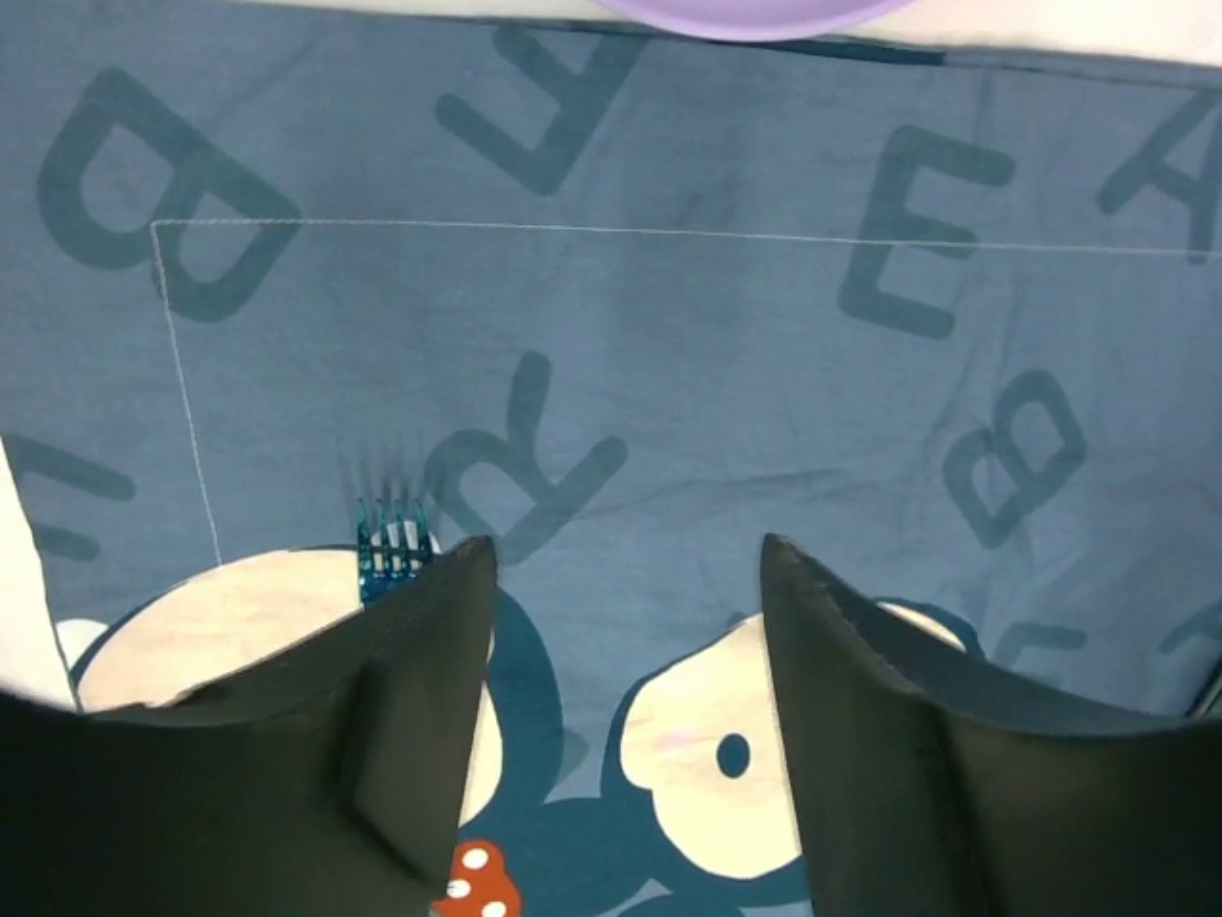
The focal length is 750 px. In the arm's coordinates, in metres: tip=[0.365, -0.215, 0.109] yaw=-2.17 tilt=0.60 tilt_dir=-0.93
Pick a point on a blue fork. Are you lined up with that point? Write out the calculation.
Blue fork: pixel (392, 539)
Going straight down, the gripper lands at: (567, 440)
Error right in the image ~ -0.055 m
Error up in the image ~ -0.029 m
Image right, in the arm's axes = (cos(yaw), sin(yaw)) = (cos(-2.17), sin(-2.17)) = (-0.564, -0.826)
Image up, in the arm's axes = (-sin(yaw), cos(yaw)) = (0.826, -0.564)
Move = error right * image right + error up * image up = -0.055 * (-0.564, -0.826) + (-0.029) * (0.826, -0.564) = (0.007, 0.062) m
Goal = tip + move = (0.365, -0.215) + (0.007, 0.062) = (0.372, -0.153) m
Length of the move = sqrt(0.007**2 + 0.062**2) = 0.062 m
Lined up (within 0.02 m)? 0.062 >= 0.02, so no
